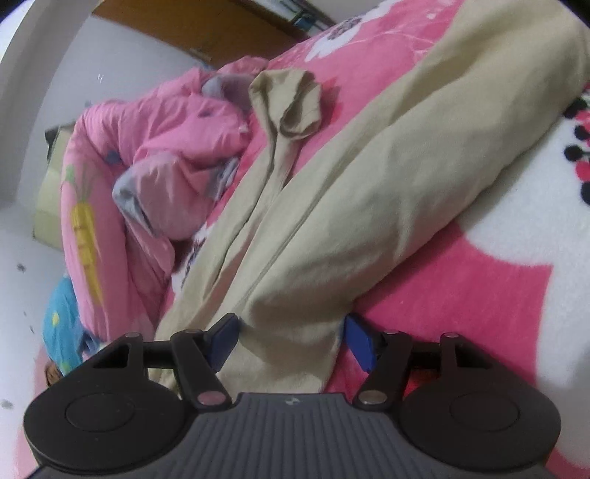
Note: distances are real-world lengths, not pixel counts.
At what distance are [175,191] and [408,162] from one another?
50.9 cm

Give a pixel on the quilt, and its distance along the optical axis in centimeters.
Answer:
(155, 147), 53.6 centimeters

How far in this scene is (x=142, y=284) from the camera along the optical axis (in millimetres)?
637

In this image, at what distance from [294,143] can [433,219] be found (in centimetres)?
28.2

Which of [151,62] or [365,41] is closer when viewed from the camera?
[365,41]

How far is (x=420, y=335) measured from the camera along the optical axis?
0.15 m

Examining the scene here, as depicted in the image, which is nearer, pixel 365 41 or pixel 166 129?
pixel 365 41

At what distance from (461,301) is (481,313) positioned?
0.01 meters

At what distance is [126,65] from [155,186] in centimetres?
228.8

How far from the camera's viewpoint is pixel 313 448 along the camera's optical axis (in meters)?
0.04

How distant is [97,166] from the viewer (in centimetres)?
60.9

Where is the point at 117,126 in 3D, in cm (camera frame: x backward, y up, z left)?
(-58.1, 35.8, 48.3)

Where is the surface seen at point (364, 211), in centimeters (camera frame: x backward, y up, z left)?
(-12.6, 2.2, -3.4)

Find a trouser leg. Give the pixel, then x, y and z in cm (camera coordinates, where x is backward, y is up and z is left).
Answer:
(369, 206), at (-12.6, 2.4, -3.7)

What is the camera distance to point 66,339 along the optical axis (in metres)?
0.77

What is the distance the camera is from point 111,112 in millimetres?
567

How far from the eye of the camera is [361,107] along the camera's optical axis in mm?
290

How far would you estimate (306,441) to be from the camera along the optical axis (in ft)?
0.15

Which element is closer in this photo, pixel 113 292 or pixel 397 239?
pixel 397 239
